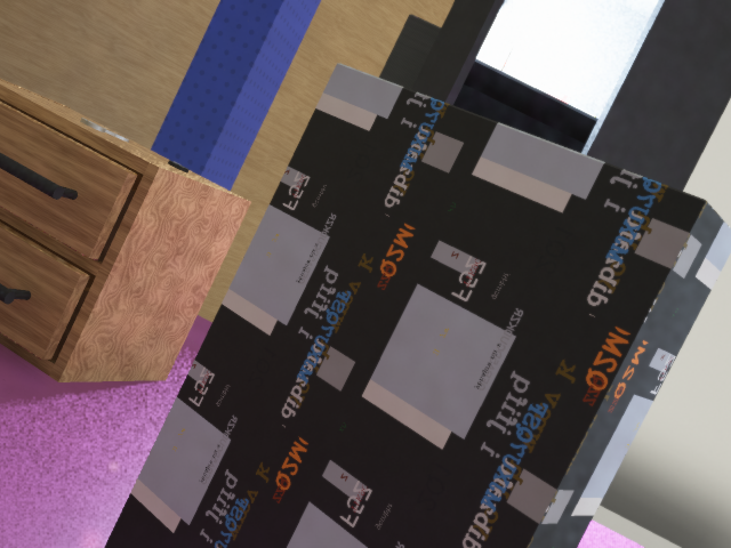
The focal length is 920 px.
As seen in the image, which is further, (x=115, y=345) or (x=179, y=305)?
(x=179, y=305)

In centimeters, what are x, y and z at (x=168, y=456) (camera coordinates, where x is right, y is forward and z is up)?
(-9.3, 43.7, -8.6)

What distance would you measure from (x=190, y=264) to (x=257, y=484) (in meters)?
0.462

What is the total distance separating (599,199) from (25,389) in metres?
0.506

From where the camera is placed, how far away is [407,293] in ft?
1.258

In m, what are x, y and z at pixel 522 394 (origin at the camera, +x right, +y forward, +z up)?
(0.059, 0.346, -0.045)

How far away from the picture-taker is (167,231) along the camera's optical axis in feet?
2.579

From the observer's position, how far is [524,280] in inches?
14.00

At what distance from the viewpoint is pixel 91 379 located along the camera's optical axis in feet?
2.588

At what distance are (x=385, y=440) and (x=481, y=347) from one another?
0.056 m

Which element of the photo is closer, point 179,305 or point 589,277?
point 589,277

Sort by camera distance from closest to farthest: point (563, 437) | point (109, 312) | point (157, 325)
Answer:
point (563, 437) → point (109, 312) → point (157, 325)

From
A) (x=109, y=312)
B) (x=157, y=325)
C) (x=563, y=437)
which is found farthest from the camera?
(x=157, y=325)

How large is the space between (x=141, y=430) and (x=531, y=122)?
149.1 centimetres

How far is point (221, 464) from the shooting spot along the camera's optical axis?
41.9cm

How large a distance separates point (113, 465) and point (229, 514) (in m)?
0.258

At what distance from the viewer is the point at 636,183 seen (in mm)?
339

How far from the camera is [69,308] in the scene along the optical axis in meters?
0.744

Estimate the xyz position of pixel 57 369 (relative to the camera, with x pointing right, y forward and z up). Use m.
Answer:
(-0.250, 0.750, -0.078)

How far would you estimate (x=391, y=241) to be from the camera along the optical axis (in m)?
0.393

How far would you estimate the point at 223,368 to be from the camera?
1.411ft

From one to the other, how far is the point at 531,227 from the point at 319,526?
0.494ft
